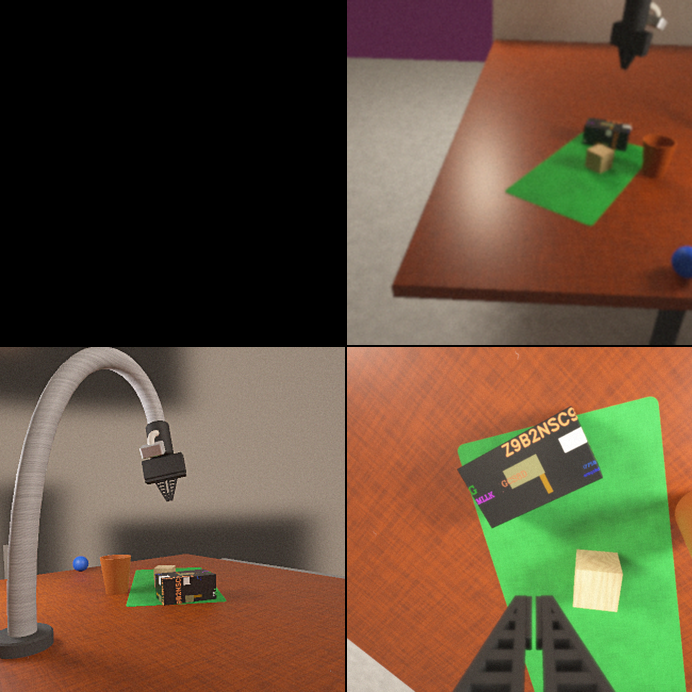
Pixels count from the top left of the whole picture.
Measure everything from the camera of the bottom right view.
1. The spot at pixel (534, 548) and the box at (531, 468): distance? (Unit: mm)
122
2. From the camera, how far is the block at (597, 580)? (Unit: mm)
292
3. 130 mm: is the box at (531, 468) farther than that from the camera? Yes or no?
Yes.
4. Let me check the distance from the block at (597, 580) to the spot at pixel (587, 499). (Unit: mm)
89
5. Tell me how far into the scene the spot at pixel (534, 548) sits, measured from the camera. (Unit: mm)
348
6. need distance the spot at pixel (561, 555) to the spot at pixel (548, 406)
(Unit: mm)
169
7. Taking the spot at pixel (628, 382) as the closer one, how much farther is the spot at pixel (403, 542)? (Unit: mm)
119
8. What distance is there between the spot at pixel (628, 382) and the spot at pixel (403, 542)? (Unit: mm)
327
